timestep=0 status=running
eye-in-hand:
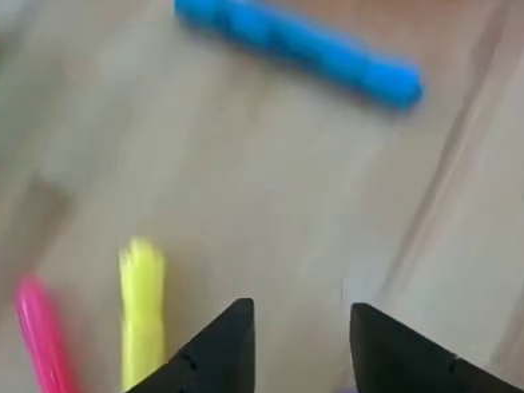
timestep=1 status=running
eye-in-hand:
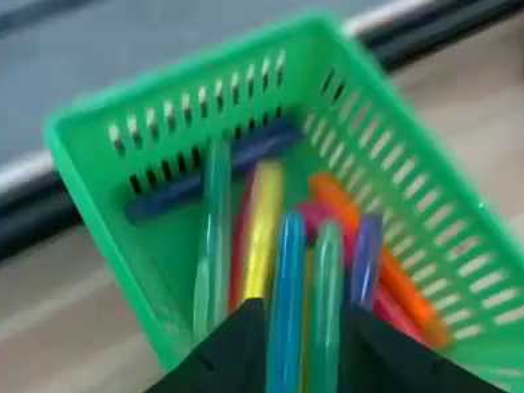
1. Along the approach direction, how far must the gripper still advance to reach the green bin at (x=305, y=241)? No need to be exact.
approx. 2 in
